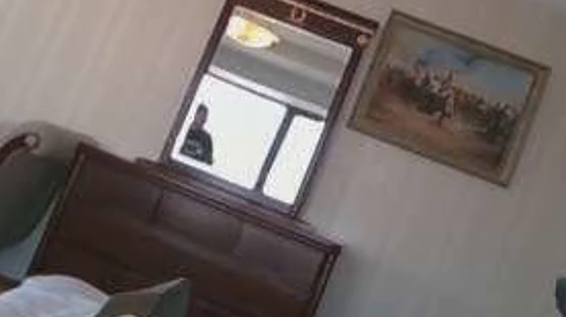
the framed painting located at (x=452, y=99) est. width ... 78 centimetres
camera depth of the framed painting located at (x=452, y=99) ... 379 centimetres
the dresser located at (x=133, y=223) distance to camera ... 329 centimetres
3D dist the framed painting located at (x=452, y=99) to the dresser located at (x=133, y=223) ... 155 centimetres
